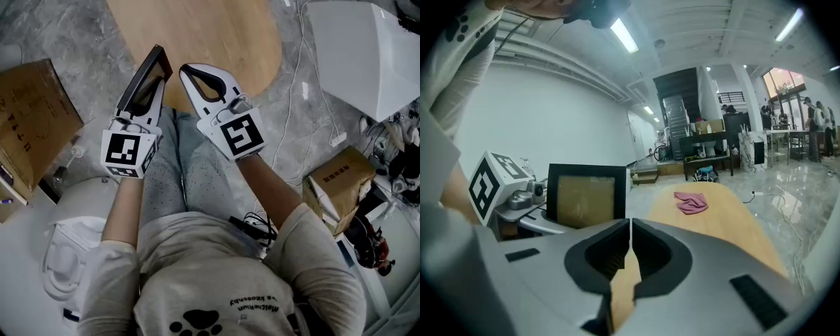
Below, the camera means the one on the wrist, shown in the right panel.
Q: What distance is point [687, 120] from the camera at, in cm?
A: Somewhere near 225.1cm.
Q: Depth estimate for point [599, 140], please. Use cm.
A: It's about 219.8cm away.
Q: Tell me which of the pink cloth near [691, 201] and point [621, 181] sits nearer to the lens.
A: That's point [621, 181].
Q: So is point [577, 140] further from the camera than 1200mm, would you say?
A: Yes
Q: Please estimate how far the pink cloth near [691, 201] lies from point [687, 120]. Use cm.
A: 249.6cm
